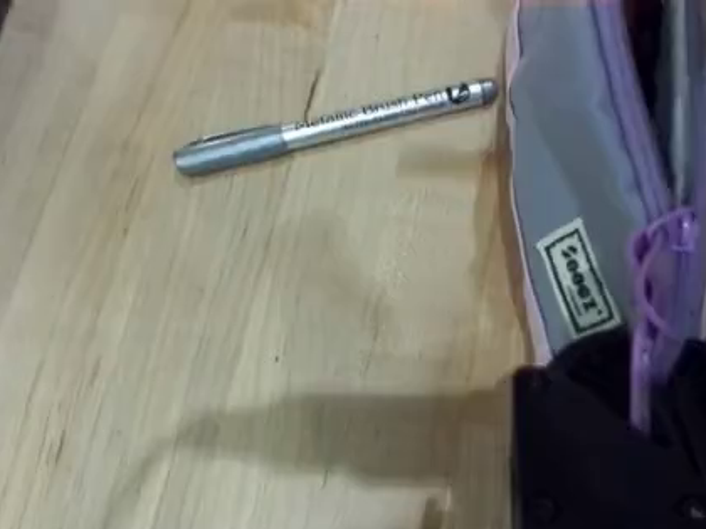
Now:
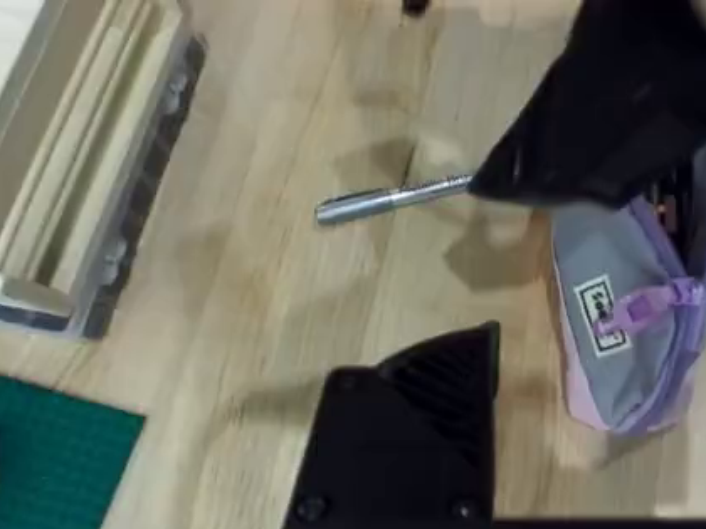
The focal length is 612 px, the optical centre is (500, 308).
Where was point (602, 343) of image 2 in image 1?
[580, 320]
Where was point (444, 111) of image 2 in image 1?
[361, 26]
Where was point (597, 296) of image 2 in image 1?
[569, 252]
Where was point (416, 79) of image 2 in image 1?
out of view
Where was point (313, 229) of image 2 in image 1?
[175, 181]
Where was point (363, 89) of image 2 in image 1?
[250, 1]
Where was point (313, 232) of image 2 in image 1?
[175, 186]
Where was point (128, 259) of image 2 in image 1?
out of view
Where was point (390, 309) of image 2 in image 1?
[284, 290]
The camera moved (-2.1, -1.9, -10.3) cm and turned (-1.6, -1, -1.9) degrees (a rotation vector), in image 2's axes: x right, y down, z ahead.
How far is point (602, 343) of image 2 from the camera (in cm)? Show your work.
Same point in image 1: (580, 320)
Lens distortion: small
Corrected for the turn = (580, 320) rotated by (1.6, 1, 1.9) degrees = (591, 306)
Disparity in y = 306 − 343 = -37 px
Pixels from centre = 306 − 308 = -2 px
Depth = (focal length × move down − pixels from centre × move ahead) / disparity = (612 × (-1.9) − (-2) × (-10.3)) / (-37) = (-1162.8 − 20.6) / (-37) = -1183.4 / (-37) = 32.0 cm
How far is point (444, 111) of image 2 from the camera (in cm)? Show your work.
Same point in image 1: (361, 26)
Lens distortion: small
Corrected for the turn = (361, 26) rotated by (1.6, 1, 1.9) degrees = (380, 2)
Disparity in y = 2 − 111 = -109 px
Pixels from centre = 2 − 308 = -306 px
Depth = (focal length × move down − pixels from centre × move ahead) / disparity = (612 × (-1.9) − (-306) × (-10.3)) / (-109) = (-1162.8 − 3151.8) / (-109) = -4314.6 / (-109) = 39.6 cm
